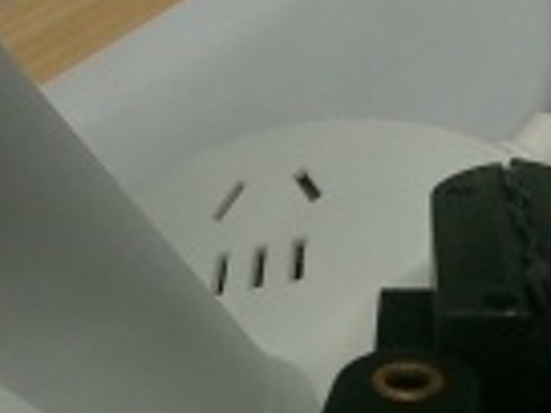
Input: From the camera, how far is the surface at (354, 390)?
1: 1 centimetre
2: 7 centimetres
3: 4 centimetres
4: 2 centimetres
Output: 2
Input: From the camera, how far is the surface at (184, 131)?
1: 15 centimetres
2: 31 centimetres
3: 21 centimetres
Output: 3
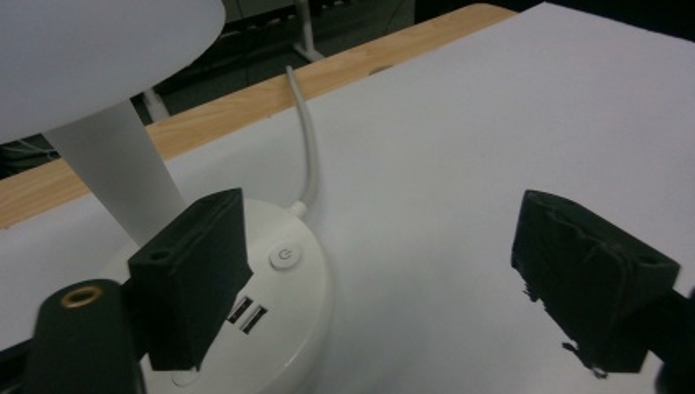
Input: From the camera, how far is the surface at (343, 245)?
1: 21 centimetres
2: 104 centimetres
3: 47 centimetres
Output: 1
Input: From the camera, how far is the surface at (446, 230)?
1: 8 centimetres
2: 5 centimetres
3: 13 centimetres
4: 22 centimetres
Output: 4
